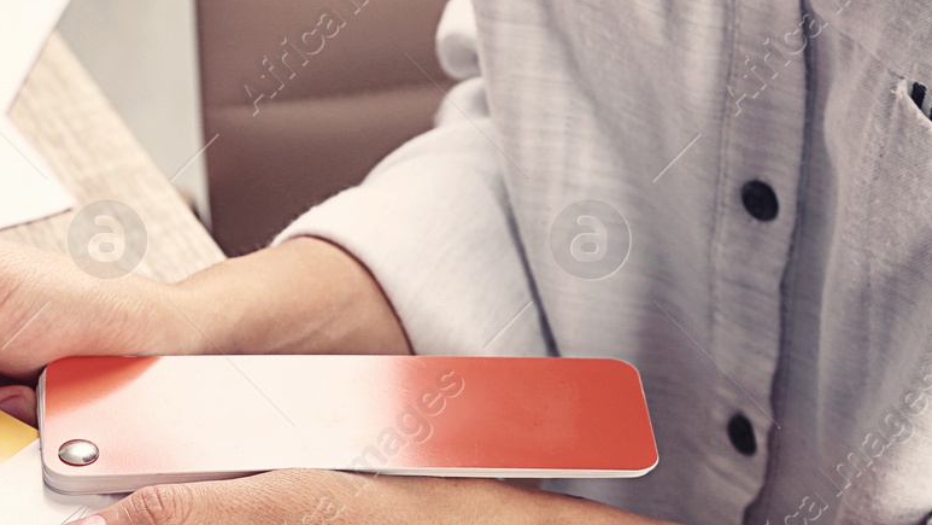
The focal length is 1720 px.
Estimate the actual length of the orange swatch card located at (340, 420). 6.9 inches
Estimate the distance from the camera to the orange swatch card located at (340, 420). 19.6 inches
